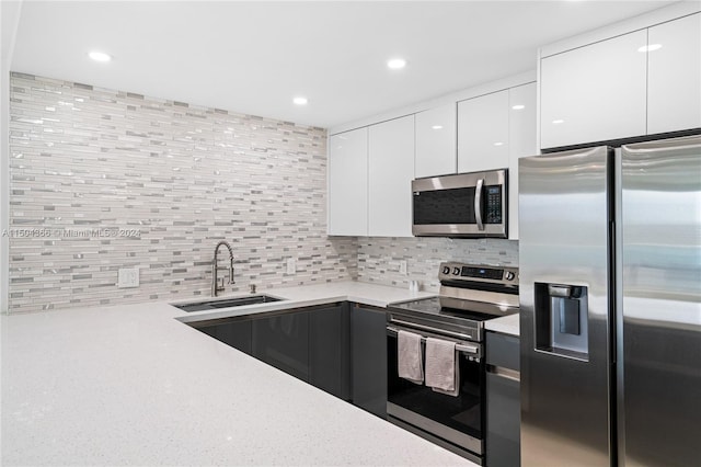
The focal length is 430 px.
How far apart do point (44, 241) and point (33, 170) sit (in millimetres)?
406

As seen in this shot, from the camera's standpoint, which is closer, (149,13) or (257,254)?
(149,13)

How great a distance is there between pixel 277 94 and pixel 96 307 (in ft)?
5.70

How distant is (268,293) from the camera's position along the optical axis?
3.28 m

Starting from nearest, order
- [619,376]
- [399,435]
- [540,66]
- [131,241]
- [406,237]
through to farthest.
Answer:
1. [399,435]
2. [619,376]
3. [540,66]
4. [131,241]
5. [406,237]

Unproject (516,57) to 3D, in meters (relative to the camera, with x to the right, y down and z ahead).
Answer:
(0.86, -0.91, 2.24)

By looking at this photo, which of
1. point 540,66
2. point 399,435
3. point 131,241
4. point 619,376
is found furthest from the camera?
point 131,241

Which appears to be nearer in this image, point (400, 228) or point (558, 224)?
point (558, 224)

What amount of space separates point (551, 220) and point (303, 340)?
5.85 feet

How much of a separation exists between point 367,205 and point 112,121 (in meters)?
1.84

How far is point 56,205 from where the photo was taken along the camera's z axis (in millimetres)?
2516

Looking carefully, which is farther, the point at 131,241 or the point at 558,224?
the point at 131,241

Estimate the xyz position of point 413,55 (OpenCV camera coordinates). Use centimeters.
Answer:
(32, -91, 221)

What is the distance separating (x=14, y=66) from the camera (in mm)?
2324

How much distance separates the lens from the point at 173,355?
164 centimetres

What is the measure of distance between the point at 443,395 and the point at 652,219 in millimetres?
1410

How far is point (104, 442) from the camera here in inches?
38.0

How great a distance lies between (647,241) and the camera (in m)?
1.60

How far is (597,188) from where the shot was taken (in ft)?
5.68

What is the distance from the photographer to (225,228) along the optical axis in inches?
125

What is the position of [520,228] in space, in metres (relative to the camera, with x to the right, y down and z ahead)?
(0.77, -0.02, 1.97)

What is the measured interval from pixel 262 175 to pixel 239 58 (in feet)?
4.09

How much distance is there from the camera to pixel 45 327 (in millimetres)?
2109
